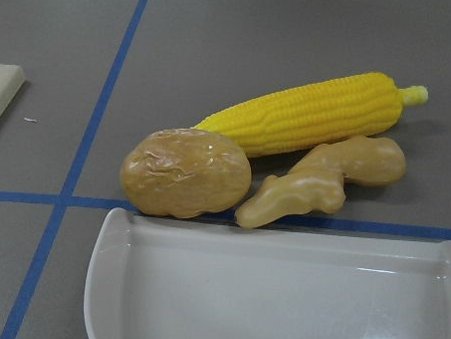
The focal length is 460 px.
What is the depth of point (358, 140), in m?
0.339
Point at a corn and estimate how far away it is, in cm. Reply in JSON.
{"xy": [293, 119], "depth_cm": 34.3}
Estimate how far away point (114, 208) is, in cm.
32.9
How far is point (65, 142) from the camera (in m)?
0.402
